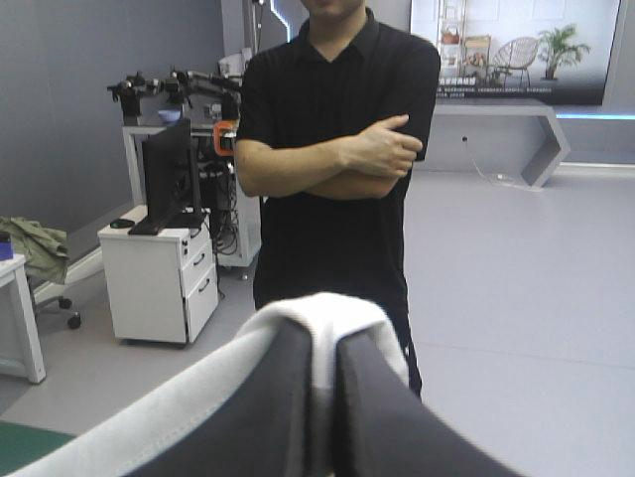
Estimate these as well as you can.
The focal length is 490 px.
- From where the camera stands, is the spot at pixel (359,347) or the spot at pixel (608,106) closer?
- The spot at pixel (359,347) is in front.
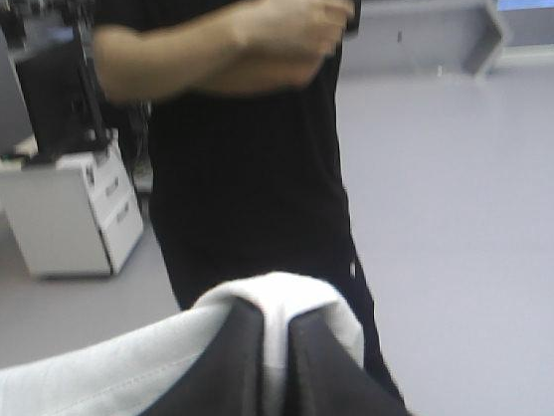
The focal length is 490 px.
- From where the camera stands, is the spot at pixel (381,280) or the spot at pixel (319,4) closer?
- The spot at pixel (319,4) is in front.
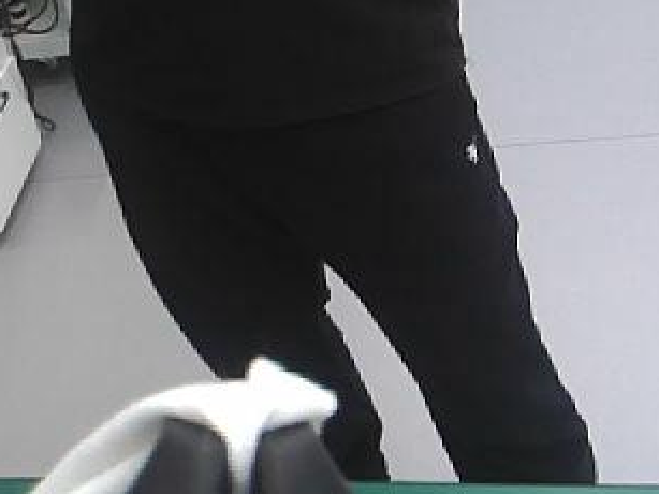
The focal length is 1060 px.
- From where the camera stands, is the spot at pixel (657,271) or the spot at pixel (132,11) closer?
- The spot at pixel (132,11) is in front.
